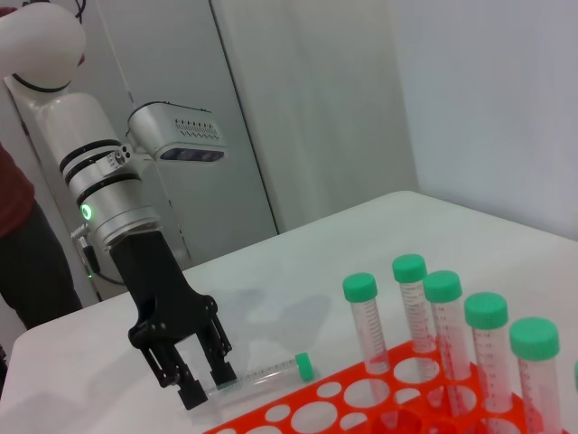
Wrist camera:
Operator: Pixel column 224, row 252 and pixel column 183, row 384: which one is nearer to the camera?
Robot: pixel column 183, row 384
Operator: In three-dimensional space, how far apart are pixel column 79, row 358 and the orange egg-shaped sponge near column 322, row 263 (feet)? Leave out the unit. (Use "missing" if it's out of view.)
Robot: missing
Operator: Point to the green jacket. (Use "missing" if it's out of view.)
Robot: missing
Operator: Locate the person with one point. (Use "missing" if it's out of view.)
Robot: column 18, row 235
